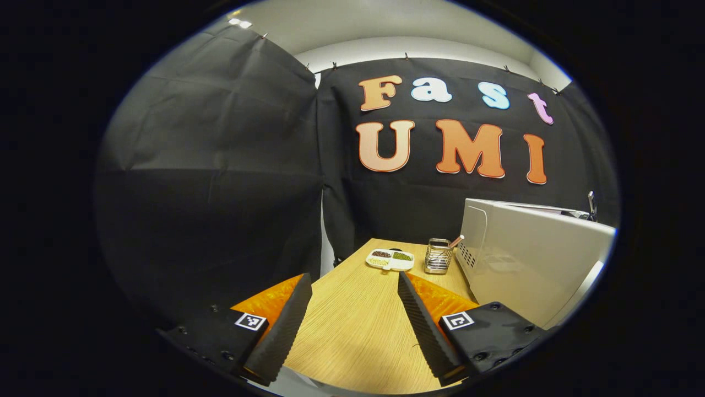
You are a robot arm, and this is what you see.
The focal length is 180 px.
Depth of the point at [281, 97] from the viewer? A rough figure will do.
69 centimetres

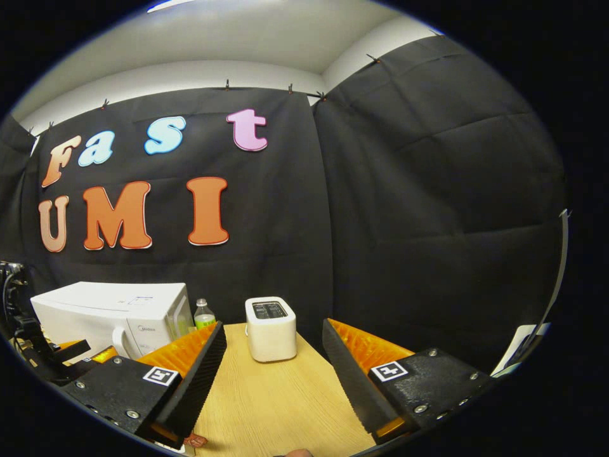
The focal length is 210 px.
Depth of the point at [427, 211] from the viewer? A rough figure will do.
60 centimetres

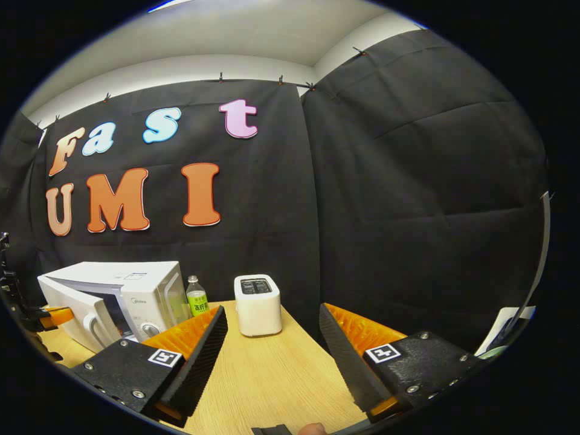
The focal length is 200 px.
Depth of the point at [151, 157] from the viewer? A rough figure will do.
68 centimetres

